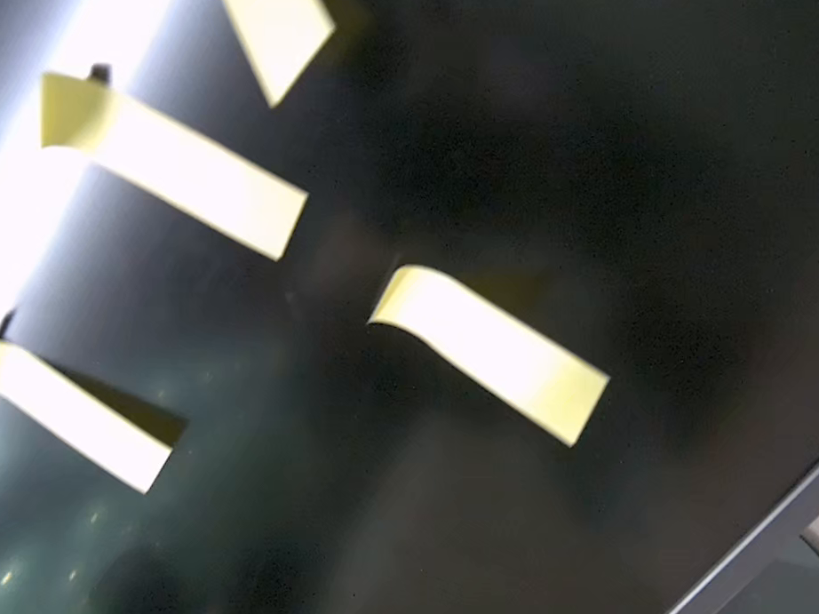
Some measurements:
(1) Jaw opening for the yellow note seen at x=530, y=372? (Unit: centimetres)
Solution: approximately 2.0 cm
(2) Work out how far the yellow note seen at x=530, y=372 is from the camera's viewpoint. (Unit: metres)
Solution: approximately 0.165 m
